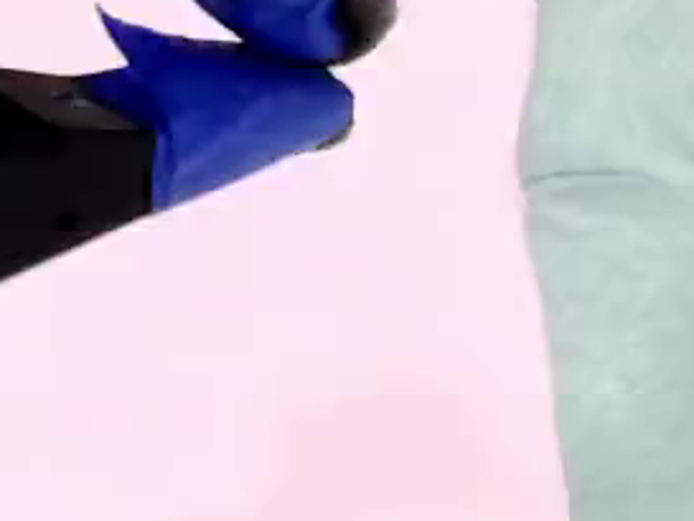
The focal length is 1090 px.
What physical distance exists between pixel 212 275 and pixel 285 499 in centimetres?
6.6

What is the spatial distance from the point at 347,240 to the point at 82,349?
0.09 metres

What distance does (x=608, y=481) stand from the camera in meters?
0.20

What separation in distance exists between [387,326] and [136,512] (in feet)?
0.27

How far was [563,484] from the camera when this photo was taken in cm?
20.3

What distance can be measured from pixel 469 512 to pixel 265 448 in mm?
57

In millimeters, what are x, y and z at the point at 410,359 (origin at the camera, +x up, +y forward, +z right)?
(-22, 233, 14)

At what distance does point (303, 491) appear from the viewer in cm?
24.3

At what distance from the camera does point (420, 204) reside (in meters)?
0.24

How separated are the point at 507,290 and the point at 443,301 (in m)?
0.02

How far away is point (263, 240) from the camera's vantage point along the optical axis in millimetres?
273

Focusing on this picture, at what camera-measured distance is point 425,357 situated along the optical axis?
0.23m

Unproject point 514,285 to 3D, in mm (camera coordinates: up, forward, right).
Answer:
(-6, 221, 34)

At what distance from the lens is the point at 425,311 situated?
234mm

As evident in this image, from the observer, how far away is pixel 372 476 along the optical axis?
0.761 ft

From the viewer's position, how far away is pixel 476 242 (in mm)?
230

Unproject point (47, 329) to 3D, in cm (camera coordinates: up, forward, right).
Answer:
(-2.0, 32.1, -8.3)
